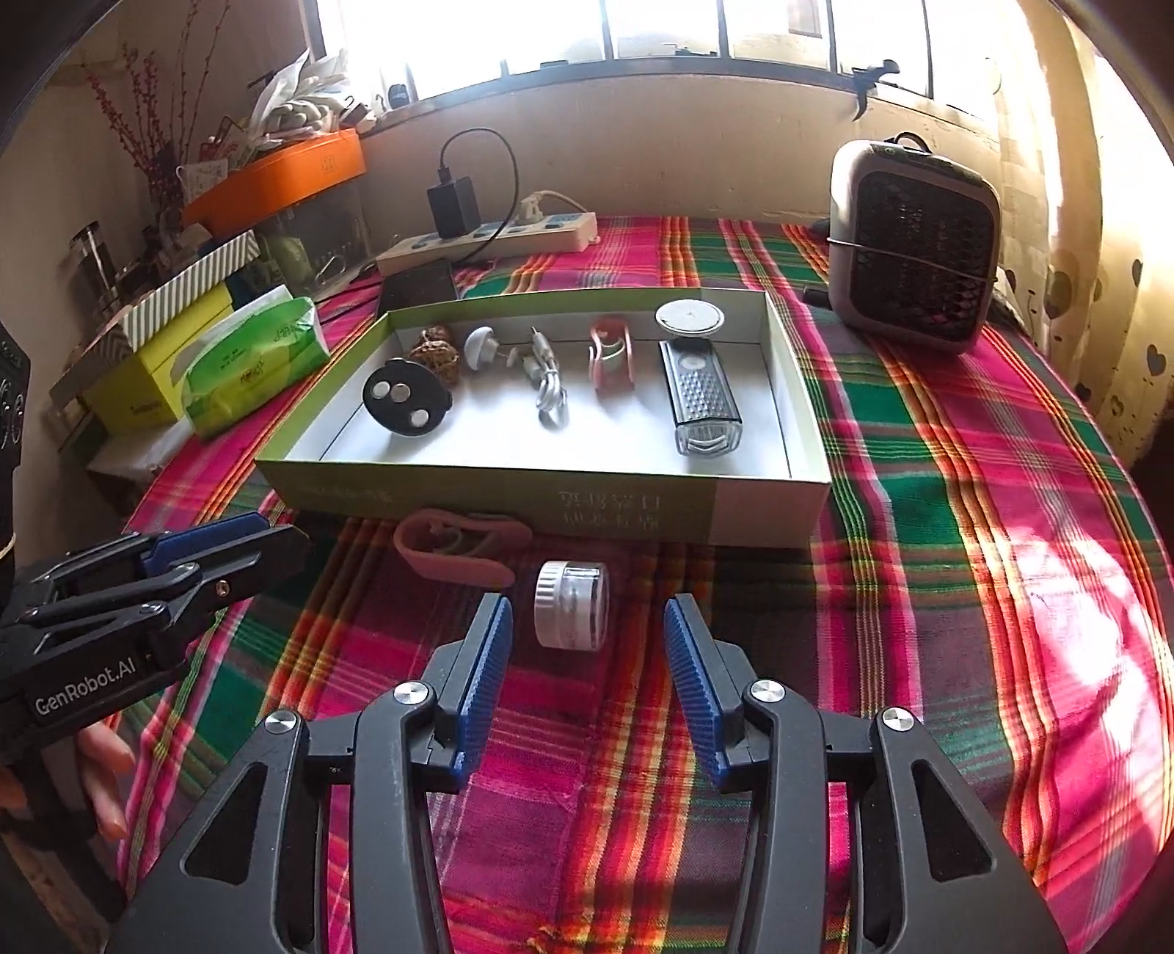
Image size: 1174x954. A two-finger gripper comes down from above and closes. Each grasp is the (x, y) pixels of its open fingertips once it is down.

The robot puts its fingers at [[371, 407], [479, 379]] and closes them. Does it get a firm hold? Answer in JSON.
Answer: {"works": true}

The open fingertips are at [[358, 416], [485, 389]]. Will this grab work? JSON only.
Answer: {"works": true}

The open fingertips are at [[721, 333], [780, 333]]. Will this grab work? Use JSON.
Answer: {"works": false, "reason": "finger_hits_object"}

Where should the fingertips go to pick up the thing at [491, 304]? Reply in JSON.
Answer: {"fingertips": [[746, 417], [822, 418]]}

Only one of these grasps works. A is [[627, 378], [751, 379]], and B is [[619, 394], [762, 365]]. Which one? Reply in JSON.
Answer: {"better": "A", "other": "blocked"}

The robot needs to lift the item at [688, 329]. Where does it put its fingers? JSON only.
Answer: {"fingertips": [[638, 388], [741, 389]]}

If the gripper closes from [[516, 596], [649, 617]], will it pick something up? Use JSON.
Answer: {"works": true}

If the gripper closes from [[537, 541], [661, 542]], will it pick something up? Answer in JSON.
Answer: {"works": false, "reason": "misses"}

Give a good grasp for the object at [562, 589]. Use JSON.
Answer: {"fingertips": [[513, 619], [641, 622]]}

